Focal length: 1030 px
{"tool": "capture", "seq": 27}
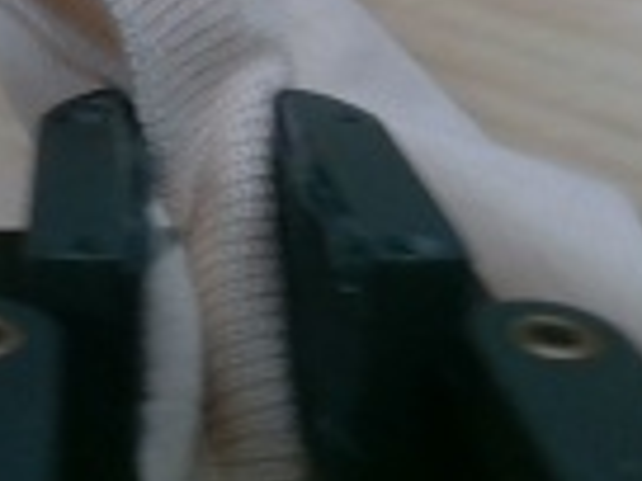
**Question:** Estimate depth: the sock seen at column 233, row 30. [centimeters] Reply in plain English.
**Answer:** Its depth is about 10.2cm.

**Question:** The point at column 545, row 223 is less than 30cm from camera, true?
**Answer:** Yes

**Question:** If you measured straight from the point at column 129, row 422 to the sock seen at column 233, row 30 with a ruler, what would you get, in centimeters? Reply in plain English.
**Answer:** approx 4.3cm

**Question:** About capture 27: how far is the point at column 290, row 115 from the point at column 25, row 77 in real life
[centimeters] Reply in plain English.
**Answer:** My estimate is 4.3cm.

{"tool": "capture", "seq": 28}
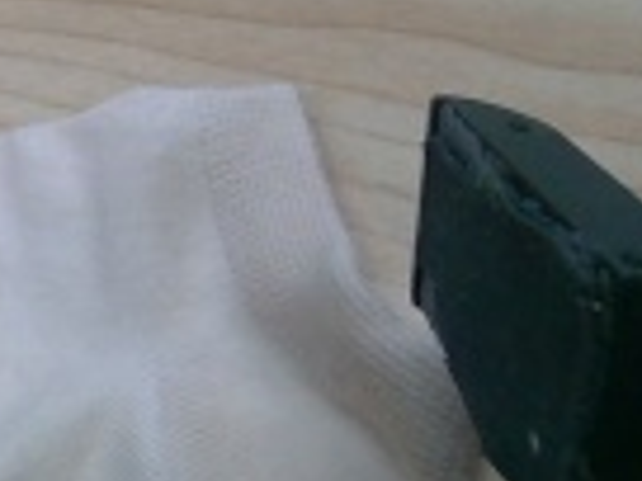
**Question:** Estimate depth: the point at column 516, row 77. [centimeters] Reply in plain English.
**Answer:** About 16.1cm from the camera.

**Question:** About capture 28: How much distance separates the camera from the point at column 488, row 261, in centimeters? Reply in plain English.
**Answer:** Its depth is about 8.8cm.

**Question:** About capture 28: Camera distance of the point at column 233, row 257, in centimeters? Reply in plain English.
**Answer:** The point at column 233, row 257 sits about 14.7cm away.

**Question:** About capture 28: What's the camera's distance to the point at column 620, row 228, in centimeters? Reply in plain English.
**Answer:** Around 7.8cm.

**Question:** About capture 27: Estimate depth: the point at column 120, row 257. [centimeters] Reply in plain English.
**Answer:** I'd say 7.4cm.

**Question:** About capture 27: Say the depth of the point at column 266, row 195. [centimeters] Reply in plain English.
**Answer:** Roughly 9.4cm.

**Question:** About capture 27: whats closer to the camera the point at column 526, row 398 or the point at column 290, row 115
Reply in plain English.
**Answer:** The point at column 526, row 398 is nearer the lens.

